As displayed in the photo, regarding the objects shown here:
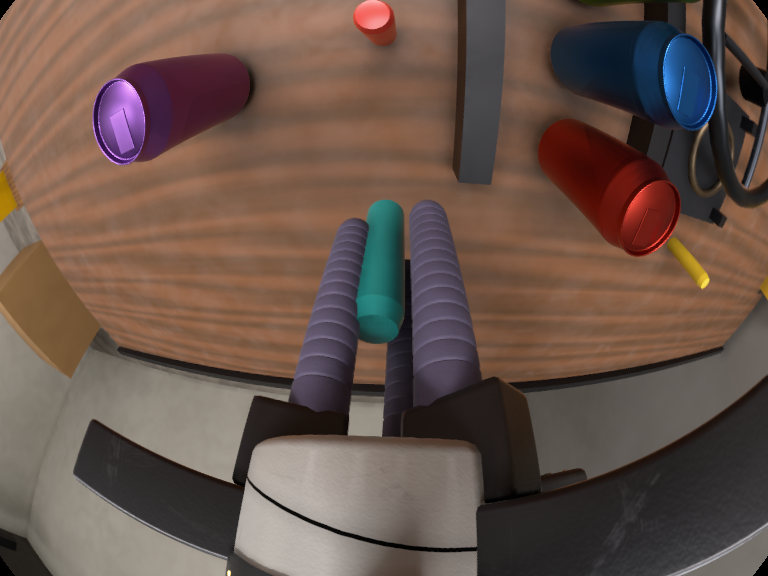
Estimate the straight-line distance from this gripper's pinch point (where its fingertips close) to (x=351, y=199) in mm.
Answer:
119

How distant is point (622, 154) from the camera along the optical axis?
0.335 feet

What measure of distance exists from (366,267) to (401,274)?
0.045 ft

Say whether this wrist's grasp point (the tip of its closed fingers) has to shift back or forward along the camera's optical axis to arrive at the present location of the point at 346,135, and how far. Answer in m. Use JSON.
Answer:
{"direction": "forward", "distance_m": 0.061}

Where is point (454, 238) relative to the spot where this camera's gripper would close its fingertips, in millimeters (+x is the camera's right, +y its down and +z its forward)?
(61, -21, 123)

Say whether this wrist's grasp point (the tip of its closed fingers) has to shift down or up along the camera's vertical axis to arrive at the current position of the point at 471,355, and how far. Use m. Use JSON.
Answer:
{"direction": "down", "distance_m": 0.042}

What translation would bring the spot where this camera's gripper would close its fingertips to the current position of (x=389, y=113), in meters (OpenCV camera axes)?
(-0.002, -0.105, 0.047)

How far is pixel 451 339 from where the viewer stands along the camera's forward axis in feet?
0.212

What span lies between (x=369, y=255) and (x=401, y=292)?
0.80 inches

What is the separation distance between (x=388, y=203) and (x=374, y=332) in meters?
0.074

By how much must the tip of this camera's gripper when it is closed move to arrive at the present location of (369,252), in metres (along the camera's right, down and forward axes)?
(-0.012, 0.012, -0.028)

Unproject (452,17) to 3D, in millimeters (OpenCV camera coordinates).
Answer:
(48, -188, 128)

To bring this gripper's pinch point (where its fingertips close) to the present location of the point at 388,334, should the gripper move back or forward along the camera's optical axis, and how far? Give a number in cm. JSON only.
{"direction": "back", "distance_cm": 4.4}

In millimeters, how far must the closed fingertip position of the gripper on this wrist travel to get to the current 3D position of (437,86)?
129

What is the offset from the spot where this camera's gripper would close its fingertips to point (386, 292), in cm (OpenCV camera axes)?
(-0.5, 2.8, -4.5)

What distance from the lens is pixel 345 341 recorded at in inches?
3.14

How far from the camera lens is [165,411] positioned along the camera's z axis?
2.391 meters

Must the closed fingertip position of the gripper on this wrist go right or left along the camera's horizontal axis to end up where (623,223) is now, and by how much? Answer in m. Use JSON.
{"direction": "right", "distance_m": 0.119}

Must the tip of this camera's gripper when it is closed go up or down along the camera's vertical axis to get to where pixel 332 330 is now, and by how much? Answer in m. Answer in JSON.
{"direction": "down", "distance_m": 0.039}

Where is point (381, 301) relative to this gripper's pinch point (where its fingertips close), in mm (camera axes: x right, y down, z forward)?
(-7, 31, -47)
